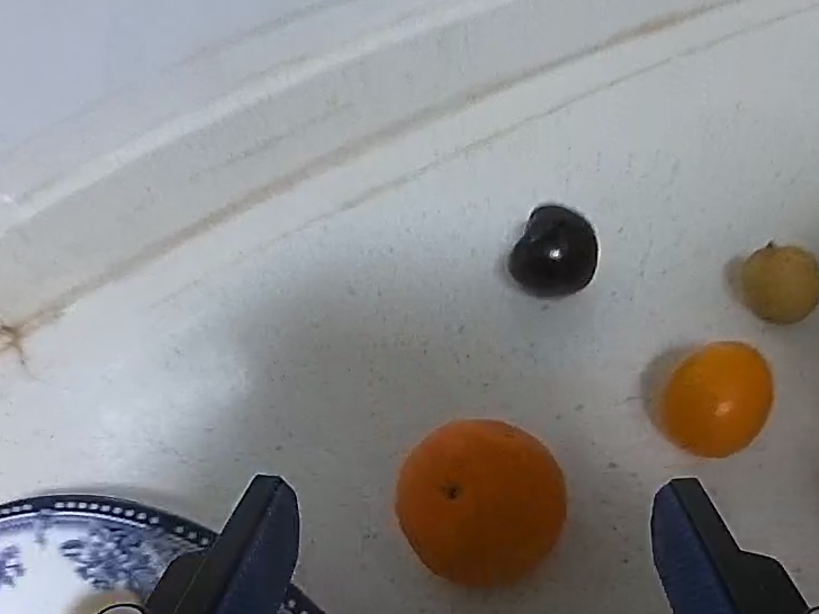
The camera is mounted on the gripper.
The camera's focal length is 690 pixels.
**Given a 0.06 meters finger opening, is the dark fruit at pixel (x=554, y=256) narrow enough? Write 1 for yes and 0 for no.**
1

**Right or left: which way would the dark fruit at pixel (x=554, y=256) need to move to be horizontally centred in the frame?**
left

